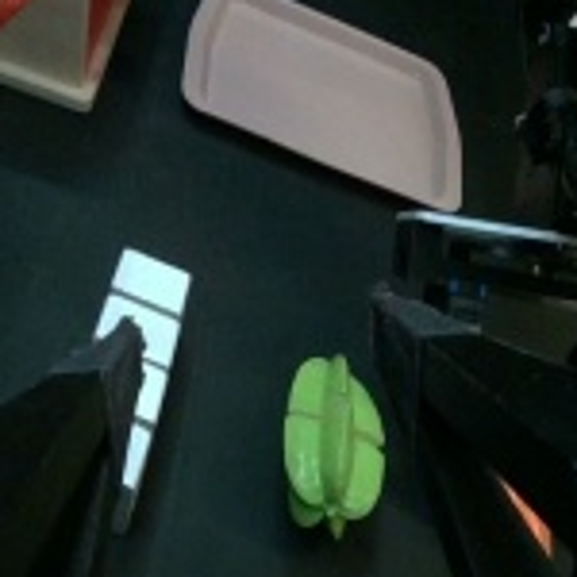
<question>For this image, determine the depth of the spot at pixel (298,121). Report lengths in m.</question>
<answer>about 0.459 metres</answer>
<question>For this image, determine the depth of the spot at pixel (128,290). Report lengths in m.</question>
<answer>about 0.300 metres</answer>
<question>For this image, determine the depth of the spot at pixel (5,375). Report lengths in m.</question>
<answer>about 0.292 metres</answer>
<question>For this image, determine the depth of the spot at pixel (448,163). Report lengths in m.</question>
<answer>about 0.483 metres</answer>
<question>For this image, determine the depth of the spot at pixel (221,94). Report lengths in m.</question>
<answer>about 0.446 metres</answer>
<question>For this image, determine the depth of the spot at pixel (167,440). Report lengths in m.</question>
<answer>about 0.304 metres</answer>
